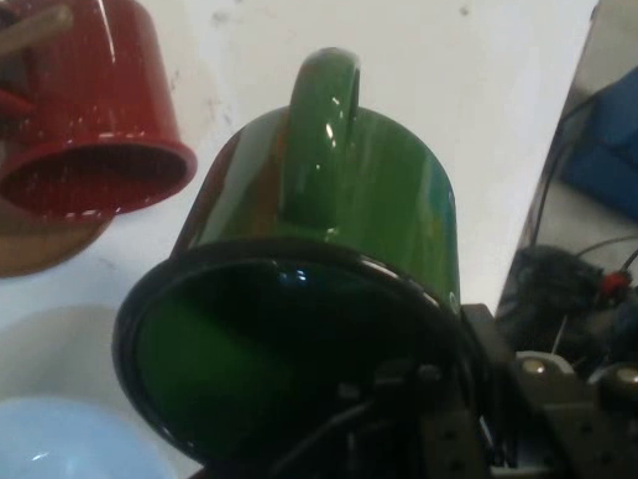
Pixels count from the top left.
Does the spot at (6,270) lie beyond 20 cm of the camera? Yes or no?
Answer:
yes
